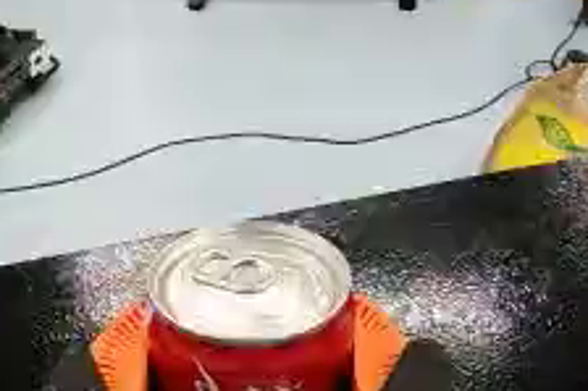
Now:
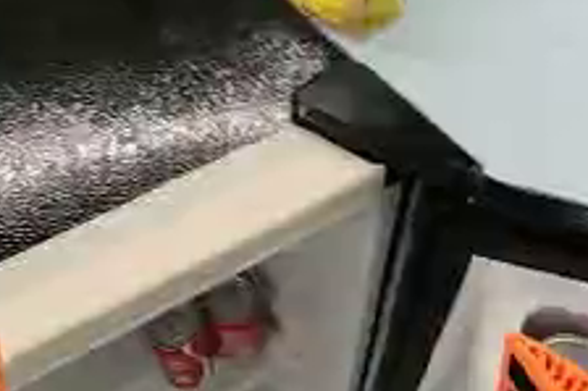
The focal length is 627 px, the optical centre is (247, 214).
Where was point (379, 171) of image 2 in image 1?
out of view
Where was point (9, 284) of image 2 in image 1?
out of view
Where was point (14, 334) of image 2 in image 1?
out of view
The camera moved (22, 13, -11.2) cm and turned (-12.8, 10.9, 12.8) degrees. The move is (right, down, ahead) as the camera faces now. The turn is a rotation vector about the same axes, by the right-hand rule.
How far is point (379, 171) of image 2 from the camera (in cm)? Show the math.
In image 1: out of view, so can't triangulate
Depth ≈ 30.9 cm
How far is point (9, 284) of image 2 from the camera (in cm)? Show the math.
In image 1: out of view, so can't triangulate
Depth ≈ 28.0 cm
